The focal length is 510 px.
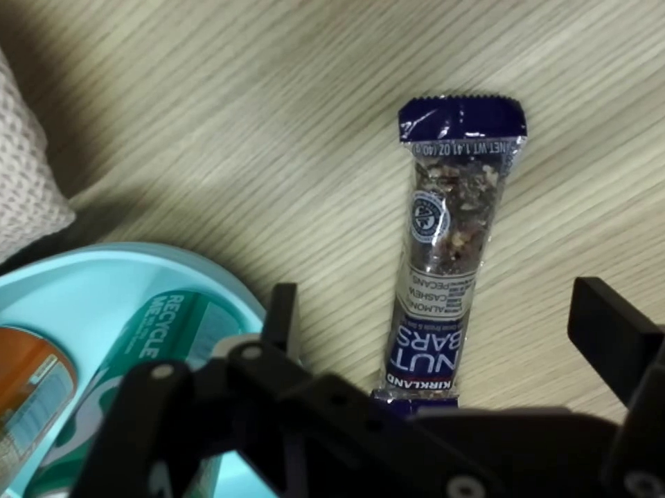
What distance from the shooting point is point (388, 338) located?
0.238 m

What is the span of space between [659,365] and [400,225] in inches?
5.06

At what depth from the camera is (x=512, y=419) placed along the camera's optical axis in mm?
91

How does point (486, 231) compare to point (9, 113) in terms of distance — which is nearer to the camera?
point (9, 113)

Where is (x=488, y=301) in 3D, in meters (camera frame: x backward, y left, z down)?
(-0.232, -0.072, 0.024)

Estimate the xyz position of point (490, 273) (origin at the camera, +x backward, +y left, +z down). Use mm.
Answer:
(-224, -71, 11)

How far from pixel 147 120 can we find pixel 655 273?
0.223 metres

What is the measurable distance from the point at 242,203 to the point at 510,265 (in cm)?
12.0

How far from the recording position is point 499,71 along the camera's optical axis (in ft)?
0.596

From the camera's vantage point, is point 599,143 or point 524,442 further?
point 599,143

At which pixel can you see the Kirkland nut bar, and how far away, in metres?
[456,215], 0.188 metres

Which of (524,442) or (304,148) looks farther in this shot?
(304,148)

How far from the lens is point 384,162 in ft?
0.662

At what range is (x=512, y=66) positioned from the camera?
0.180 m

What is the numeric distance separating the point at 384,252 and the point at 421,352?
47 millimetres

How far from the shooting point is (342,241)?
0.726ft

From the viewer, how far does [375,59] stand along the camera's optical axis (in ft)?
0.598

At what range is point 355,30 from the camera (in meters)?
0.178
